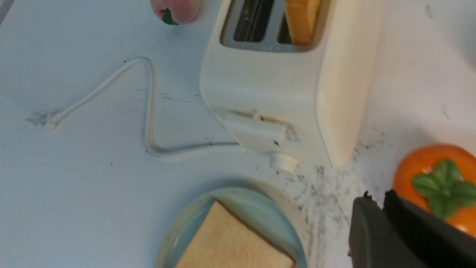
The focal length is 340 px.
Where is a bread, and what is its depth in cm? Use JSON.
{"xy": [303, 18], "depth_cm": 25.2}
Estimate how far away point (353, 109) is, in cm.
32.8
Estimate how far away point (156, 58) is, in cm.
56.9
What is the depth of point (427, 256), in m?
0.08
